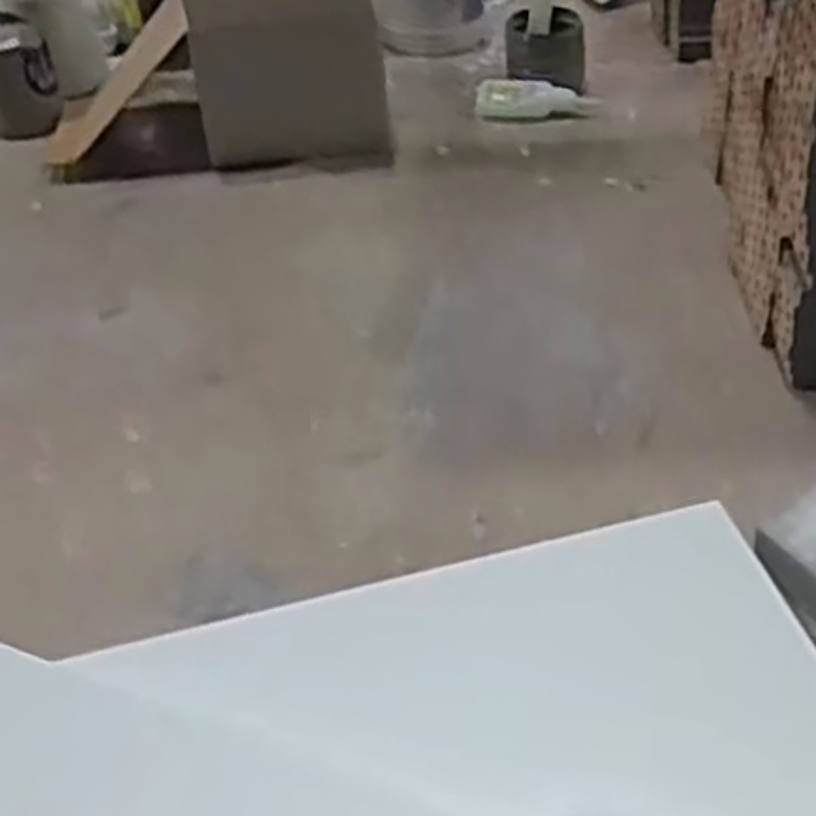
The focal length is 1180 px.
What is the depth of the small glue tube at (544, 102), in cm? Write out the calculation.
Edge pixels: (474, 98), (599, 103)
Real size ≈ 9.7 cm
Apparent size = √((599 - 474)² + (103 - 98)²) = 125 px
Depth = focal length × real size / apparent size = 1180 × 9.7 / 125 = 91.6 cm
